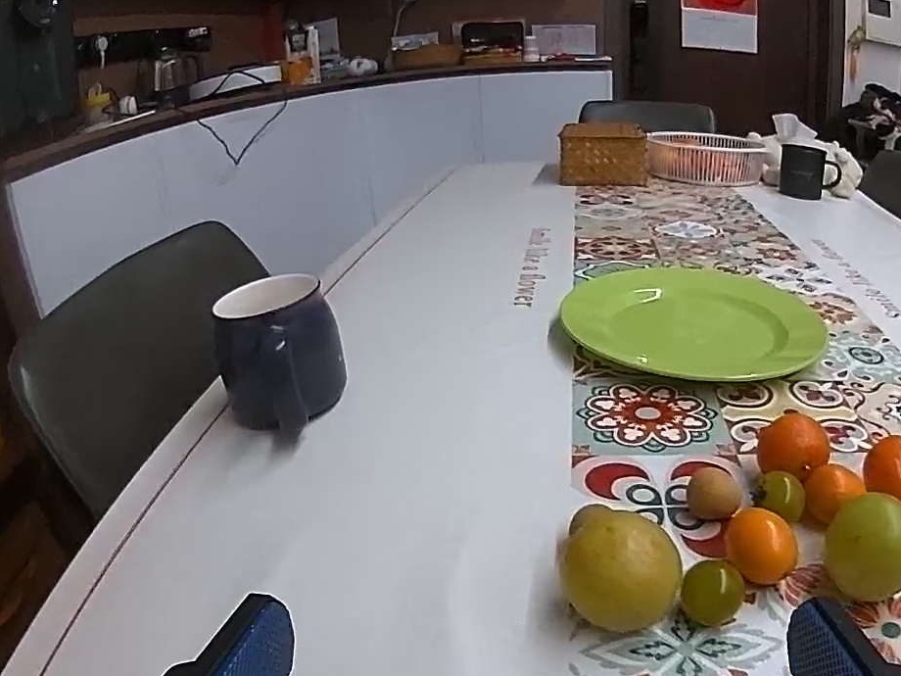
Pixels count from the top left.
<question>To centre the black mug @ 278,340 in a zoomed-in view, which direction should the image itself be dragged, right or left?
(a) left
(b) right</question>
<answer>b</answer>
<question>From the camera, which is not to the right of the other, the large yellow-green fruit @ 621,569 or the black mug?
(a) the black mug
(b) the large yellow-green fruit</question>
<answer>a</answer>
